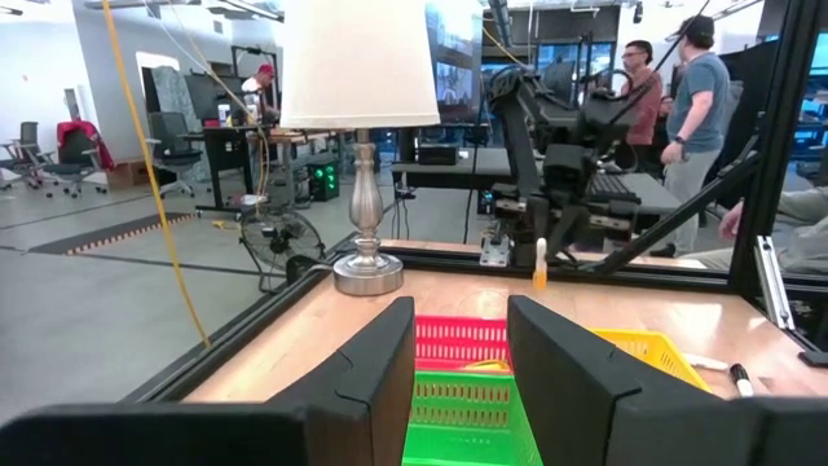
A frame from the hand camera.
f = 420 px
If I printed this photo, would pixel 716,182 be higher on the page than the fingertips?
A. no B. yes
B

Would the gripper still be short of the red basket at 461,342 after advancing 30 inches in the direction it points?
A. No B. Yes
A

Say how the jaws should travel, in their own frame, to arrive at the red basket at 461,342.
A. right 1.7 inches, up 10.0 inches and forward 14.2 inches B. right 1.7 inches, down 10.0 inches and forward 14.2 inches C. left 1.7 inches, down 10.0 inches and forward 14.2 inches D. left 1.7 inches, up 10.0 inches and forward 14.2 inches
B

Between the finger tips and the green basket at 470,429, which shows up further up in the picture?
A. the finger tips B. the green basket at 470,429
A

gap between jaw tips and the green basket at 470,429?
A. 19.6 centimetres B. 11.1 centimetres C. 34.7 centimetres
C

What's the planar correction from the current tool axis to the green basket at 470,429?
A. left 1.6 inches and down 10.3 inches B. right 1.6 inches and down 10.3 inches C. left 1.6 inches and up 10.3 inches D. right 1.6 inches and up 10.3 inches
B

